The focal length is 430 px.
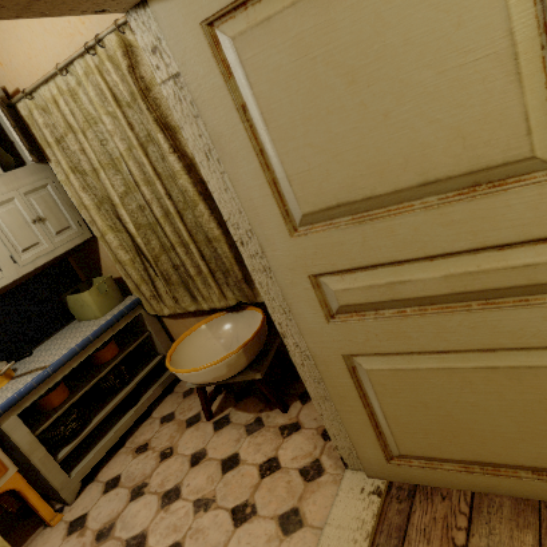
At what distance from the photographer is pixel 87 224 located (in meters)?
3.39

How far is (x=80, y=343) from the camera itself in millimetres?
2978

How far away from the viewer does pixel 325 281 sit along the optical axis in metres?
1.53

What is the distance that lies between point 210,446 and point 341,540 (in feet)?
3.88

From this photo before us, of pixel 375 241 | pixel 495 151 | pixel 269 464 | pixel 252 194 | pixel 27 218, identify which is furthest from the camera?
pixel 27 218

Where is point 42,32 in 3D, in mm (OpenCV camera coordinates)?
(-1359, -1421, 2647)

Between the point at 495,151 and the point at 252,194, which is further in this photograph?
the point at 252,194

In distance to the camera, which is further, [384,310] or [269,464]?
[269,464]

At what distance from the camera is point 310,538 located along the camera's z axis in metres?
1.88

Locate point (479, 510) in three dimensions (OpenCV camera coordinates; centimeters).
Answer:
(84, 96, 167)

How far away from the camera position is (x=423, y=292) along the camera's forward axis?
1.35 meters

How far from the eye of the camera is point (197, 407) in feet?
10.5

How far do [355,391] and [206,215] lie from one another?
4.58 ft

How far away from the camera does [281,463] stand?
7.70 ft

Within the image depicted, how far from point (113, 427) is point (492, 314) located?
2824 millimetres

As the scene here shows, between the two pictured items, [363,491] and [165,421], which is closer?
[363,491]

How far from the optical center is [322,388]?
73.1 inches

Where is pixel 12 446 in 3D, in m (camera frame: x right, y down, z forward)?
(-1.56, 1.04, 2.65)

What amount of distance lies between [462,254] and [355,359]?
2.03ft

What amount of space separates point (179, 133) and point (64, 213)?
1.33 metres

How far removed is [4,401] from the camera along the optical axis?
258 cm

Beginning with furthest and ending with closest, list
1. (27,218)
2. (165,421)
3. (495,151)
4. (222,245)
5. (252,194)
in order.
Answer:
(165,421) > (27,218) > (222,245) > (252,194) > (495,151)

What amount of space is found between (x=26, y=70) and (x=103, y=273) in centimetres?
152
